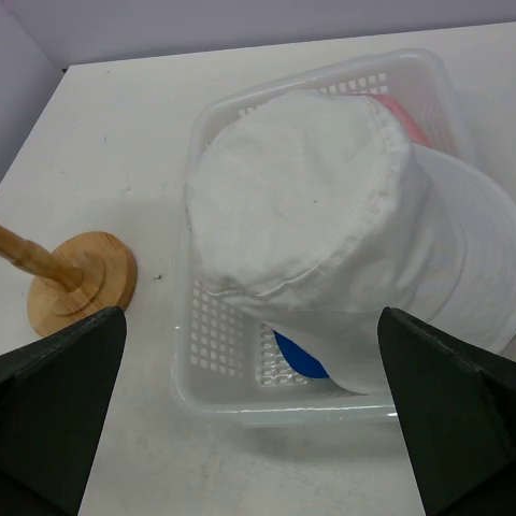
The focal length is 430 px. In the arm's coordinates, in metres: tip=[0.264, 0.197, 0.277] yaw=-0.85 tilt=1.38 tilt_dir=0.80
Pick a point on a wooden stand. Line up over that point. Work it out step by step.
Wooden stand: at (17, 252)
Spot straight below the gripper: (337, 396)
Offset right in the image ≈ -0.319 m
Offset up in the image ≈ 0.163 m
Image right, in the arm's axes = (cos(yaw), sin(yaw)) = (cos(-0.85), sin(-0.85)) = (0.660, -0.751)
Image up, in the arm's axes = (-sin(yaw), cos(yaw)) = (0.751, 0.660)
Move = offset right × image right + offset up × image up = -0.319 × (0.660, -0.751) + 0.163 × (0.751, 0.660) = (-0.088, 0.347) m
Goal = tip + move = (0.264, 0.197) + (-0.088, 0.347) = (0.176, 0.544) m
Length of the move = √((-0.088)² + 0.347²) = 0.358 m
Lined up to begin with (within 0.02 m)? 0.358 ≥ 0.02, so no
